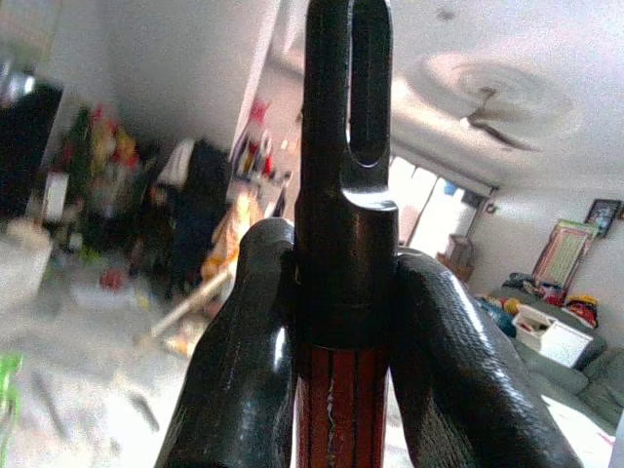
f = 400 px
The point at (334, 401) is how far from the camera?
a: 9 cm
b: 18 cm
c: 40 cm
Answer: a
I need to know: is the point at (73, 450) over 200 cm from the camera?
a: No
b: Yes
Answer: a
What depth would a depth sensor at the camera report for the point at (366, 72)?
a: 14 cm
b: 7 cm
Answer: b
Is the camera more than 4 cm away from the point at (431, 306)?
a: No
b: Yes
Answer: b
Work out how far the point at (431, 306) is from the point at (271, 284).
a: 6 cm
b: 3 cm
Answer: b
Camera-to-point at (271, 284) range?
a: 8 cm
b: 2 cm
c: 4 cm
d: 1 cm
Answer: a
